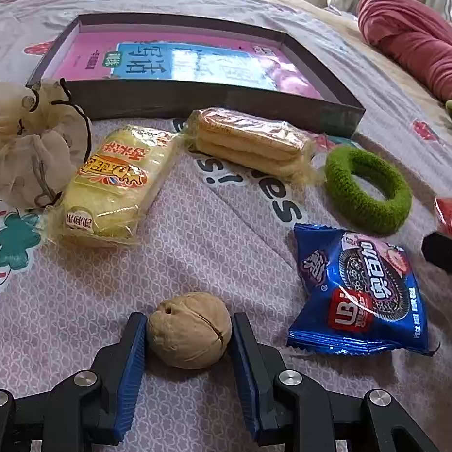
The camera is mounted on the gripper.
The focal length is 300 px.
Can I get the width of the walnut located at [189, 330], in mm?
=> I'd put it at 31mm.
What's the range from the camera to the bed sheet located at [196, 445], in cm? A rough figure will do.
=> Maybe 9cm.
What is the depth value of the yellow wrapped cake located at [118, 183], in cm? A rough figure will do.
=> Close to 13cm.
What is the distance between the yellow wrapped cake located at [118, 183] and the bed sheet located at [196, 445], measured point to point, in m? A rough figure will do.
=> It comes to 0.11m.
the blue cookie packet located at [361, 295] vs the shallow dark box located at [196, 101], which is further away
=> The shallow dark box is the more distant one.
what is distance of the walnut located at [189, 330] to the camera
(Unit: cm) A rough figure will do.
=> Close to 10cm.
